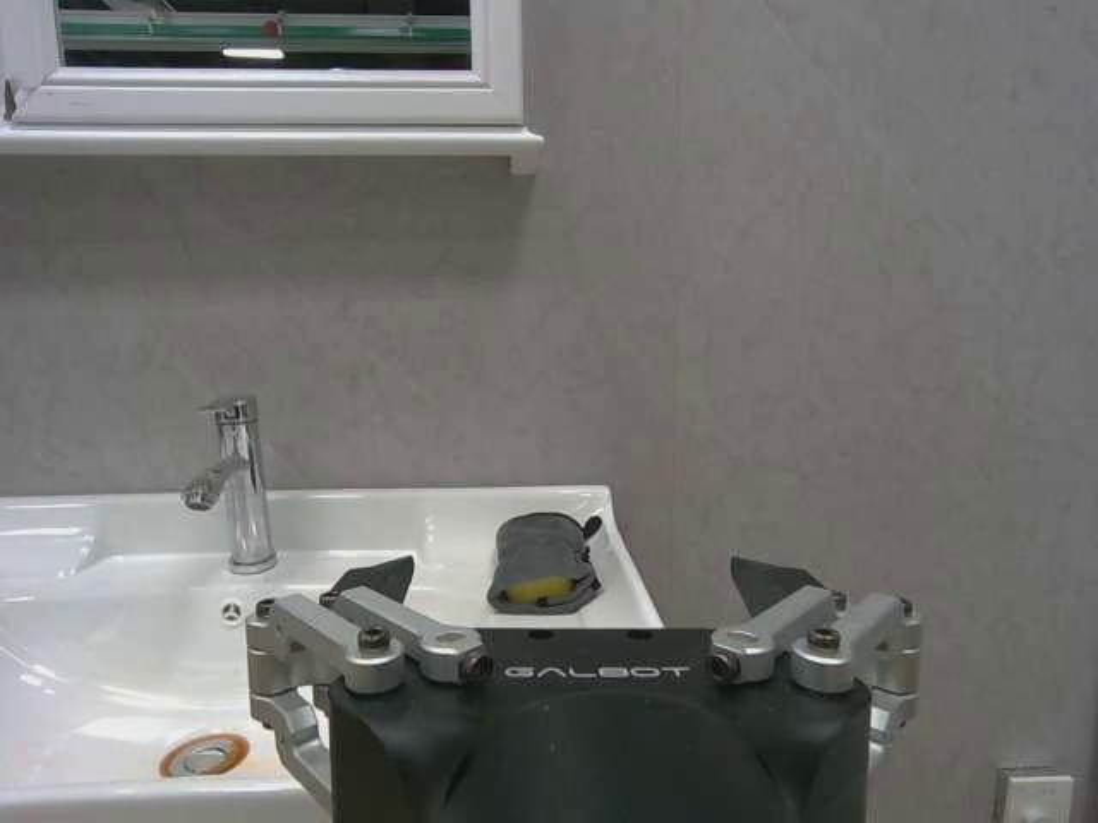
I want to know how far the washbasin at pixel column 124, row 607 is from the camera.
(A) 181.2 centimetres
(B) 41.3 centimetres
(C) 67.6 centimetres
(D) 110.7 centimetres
(C) 67.6 centimetres

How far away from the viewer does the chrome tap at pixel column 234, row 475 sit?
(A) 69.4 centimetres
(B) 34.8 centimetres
(A) 69.4 centimetres

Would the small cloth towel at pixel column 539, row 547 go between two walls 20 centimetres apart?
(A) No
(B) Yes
(B) Yes

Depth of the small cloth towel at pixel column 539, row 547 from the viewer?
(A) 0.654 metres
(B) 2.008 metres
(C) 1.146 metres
(A) 0.654 metres

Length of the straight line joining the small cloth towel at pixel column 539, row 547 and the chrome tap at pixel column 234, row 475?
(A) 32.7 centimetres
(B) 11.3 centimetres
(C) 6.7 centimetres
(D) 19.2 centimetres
(A) 32.7 centimetres

